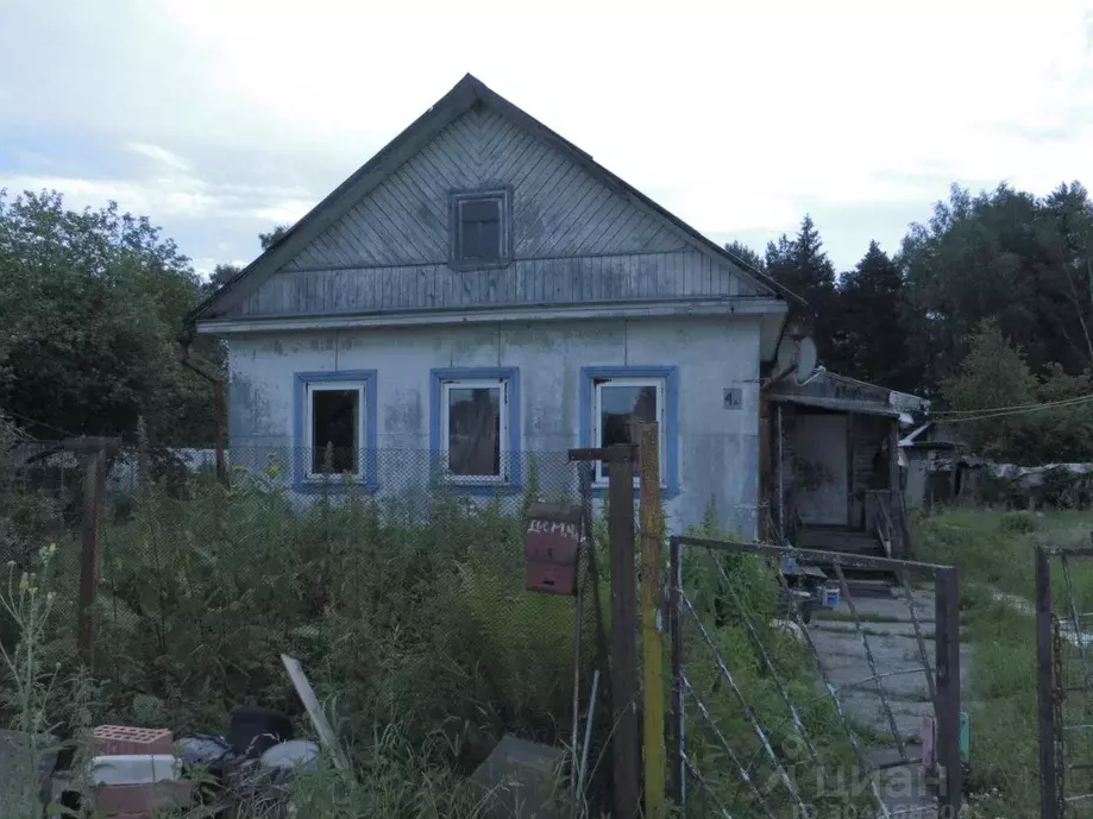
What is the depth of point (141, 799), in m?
3.46
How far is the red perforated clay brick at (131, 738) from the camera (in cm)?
374.2
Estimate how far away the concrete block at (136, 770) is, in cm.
354.5
